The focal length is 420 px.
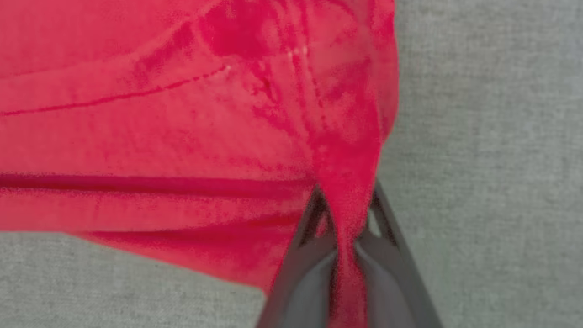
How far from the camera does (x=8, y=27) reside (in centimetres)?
14.5

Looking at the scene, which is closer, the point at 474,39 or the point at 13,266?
the point at 474,39

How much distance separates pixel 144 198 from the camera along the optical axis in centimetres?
14.5

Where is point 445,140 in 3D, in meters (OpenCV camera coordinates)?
(0.052, -0.008, 0.136)

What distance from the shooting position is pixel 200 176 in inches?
5.60

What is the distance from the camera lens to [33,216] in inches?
6.04

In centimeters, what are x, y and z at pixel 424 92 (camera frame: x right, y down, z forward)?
(4.5, -2.4, 13.5)

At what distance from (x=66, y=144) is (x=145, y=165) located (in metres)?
0.03

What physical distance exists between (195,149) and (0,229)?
0.259 ft

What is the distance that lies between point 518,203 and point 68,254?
0.16 metres

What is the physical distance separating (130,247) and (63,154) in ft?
0.13

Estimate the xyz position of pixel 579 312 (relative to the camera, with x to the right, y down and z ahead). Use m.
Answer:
(0.103, 0.054, 0.137)

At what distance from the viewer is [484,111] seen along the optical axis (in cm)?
13.3

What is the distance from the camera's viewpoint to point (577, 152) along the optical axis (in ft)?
0.43

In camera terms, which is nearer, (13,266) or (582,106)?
(582,106)

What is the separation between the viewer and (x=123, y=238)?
0.15m

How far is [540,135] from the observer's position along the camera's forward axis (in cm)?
13.1

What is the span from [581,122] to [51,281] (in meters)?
0.20

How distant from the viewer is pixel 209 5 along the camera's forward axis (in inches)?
5.23

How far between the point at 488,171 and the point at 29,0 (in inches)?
6.39

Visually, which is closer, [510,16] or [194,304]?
[510,16]
